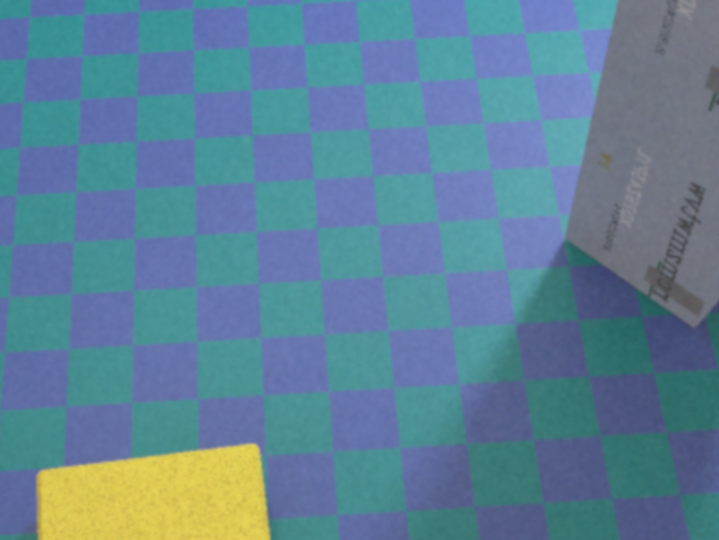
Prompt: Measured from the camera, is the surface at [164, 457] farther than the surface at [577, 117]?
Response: No

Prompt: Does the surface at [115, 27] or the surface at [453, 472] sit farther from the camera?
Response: surface at [115, 27]

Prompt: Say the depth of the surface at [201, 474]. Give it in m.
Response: 0.587

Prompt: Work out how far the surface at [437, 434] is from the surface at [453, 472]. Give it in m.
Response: 0.018

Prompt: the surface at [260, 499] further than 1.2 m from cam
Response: No

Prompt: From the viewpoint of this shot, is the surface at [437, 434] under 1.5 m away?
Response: Yes

